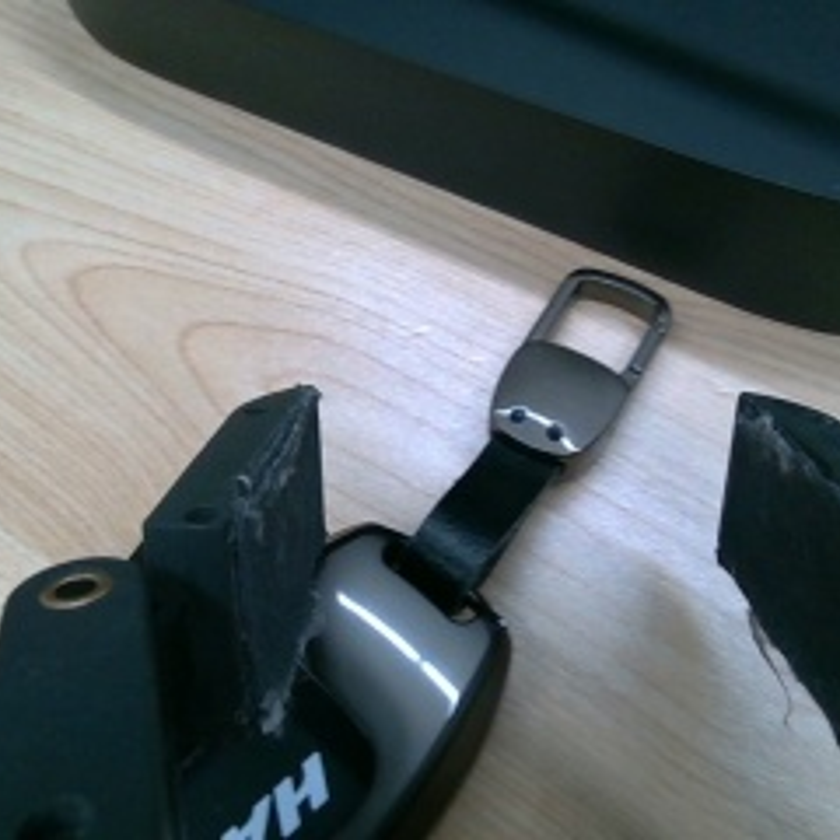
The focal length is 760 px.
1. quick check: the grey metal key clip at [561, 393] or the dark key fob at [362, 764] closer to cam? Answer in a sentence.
Looking at the grey metal key clip at [561, 393] and the dark key fob at [362, 764], the camera sits closer to the dark key fob.
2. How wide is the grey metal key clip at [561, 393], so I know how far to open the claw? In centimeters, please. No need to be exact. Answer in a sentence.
The real-world width of the grey metal key clip at [561, 393] is close to 2cm.
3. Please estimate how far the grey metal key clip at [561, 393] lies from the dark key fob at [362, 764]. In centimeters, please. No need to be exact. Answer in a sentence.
Measured point to point, the grey metal key clip at [561, 393] and the dark key fob at [362, 764] are 7cm apart.
